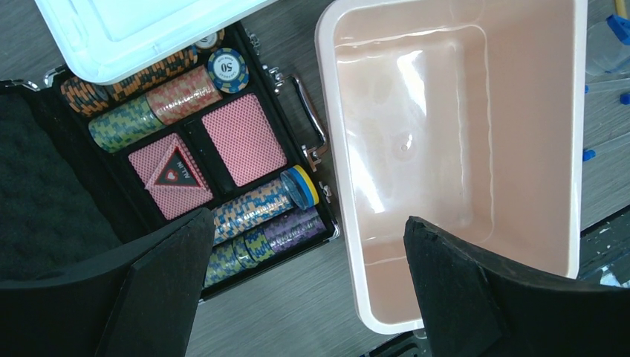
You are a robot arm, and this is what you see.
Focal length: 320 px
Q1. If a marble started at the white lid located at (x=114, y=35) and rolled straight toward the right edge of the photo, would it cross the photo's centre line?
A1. Yes

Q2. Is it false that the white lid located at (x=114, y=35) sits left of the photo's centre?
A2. No

